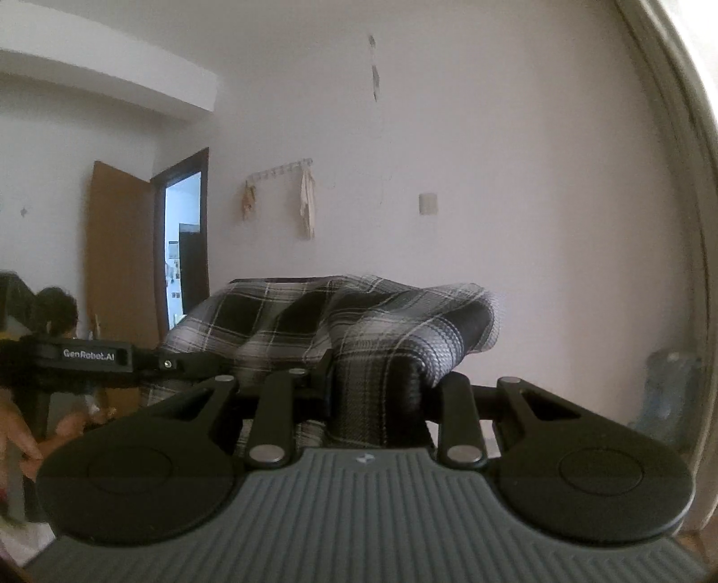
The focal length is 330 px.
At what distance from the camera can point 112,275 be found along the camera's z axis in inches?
72.06

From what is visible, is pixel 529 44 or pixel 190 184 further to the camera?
pixel 190 184

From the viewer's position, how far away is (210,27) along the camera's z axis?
66.60 inches

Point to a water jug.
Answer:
[669,395]

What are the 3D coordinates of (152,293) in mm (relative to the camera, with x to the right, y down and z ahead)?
(-1557, 61, 2094)

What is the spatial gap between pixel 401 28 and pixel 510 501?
6.147 feet

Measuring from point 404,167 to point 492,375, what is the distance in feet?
3.087

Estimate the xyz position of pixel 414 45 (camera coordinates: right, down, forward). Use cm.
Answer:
(24.1, -117.0, 131.6)

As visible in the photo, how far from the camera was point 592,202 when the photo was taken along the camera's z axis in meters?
1.017

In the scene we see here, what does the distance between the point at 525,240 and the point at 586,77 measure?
782 mm

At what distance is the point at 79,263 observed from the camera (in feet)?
5.612

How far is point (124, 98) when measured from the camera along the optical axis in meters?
1.584

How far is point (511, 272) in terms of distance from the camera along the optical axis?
119.3 cm

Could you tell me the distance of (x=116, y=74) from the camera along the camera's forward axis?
1319 mm

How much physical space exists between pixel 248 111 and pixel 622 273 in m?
2.132

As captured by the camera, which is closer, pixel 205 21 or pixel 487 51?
pixel 487 51

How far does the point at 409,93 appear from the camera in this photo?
134.7cm

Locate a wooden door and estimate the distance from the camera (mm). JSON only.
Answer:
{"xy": [121, 260], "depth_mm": 1902}

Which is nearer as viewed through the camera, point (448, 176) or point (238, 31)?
point (448, 176)
